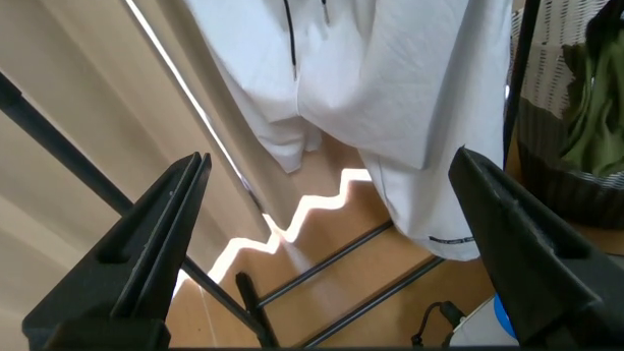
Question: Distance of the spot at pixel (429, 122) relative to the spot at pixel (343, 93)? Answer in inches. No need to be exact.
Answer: Best guess: 4in.

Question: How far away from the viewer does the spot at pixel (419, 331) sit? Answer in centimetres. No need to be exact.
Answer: Maybe 76cm.

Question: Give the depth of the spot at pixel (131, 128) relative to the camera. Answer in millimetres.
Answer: I'd say 609mm.

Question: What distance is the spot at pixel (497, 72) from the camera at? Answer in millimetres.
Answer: It's roughly 306mm from the lens.

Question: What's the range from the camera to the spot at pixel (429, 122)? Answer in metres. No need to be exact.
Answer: The depth is 0.38m.

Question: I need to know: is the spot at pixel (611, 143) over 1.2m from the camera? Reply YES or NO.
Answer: NO.

